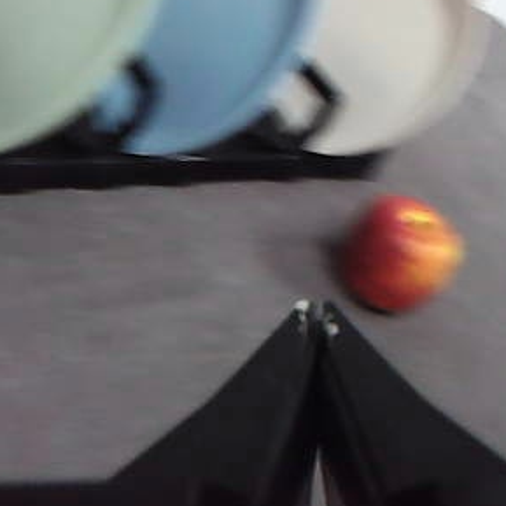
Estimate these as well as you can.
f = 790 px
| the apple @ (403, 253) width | 3.2 in |
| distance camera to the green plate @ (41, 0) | 19.7 in |
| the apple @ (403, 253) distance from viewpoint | 20.0 in |
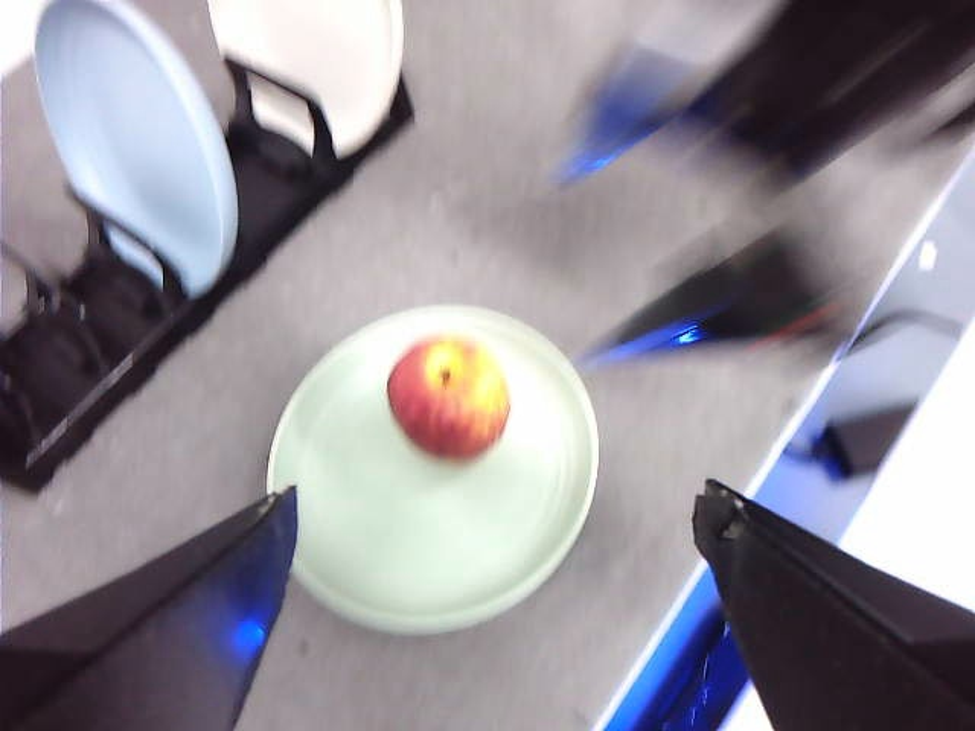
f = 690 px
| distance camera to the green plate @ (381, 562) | 16.2 in |
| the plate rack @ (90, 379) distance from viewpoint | 19.5 in |
